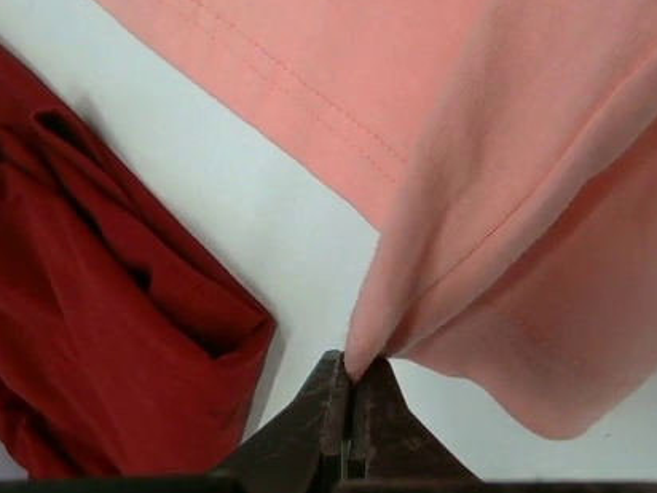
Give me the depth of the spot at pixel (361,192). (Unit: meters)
~0.184 m.
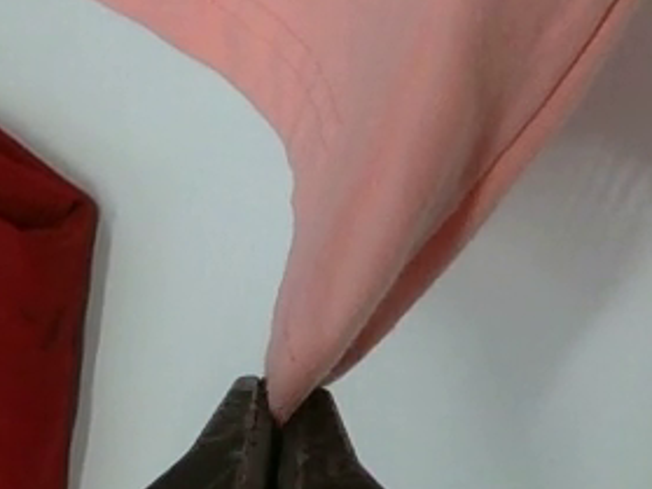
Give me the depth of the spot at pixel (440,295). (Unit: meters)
~0.236 m.
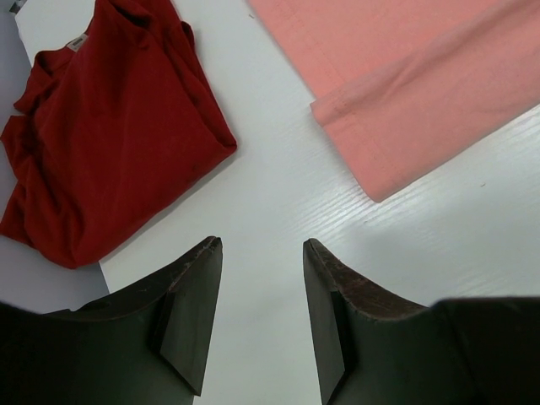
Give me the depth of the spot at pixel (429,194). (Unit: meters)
~0.225 m.
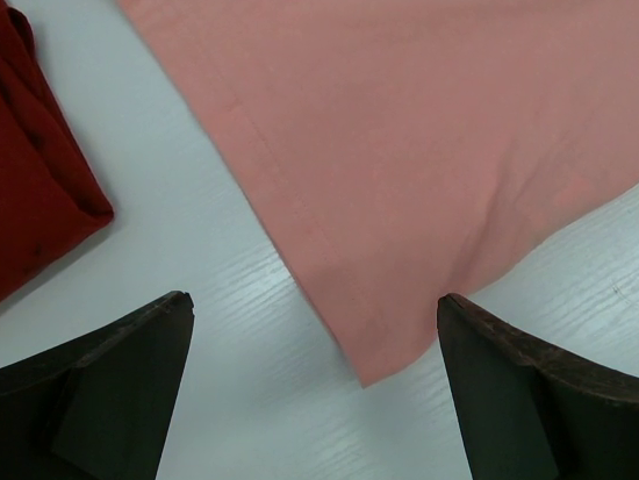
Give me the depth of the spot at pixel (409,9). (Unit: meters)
~0.241 m.
